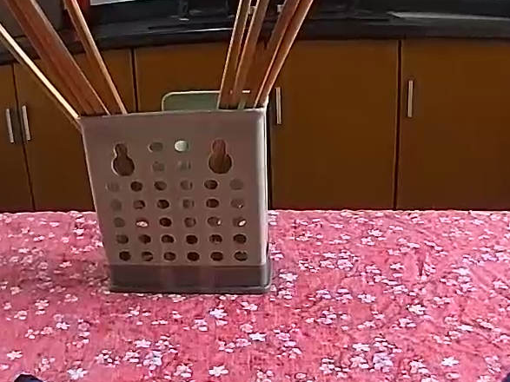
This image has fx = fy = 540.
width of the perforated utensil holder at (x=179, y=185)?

12.8 centimetres

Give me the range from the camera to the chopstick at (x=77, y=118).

35.4 centimetres

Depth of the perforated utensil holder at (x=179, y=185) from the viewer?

37.5 centimetres

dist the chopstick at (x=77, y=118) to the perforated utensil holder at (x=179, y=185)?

8.7 centimetres

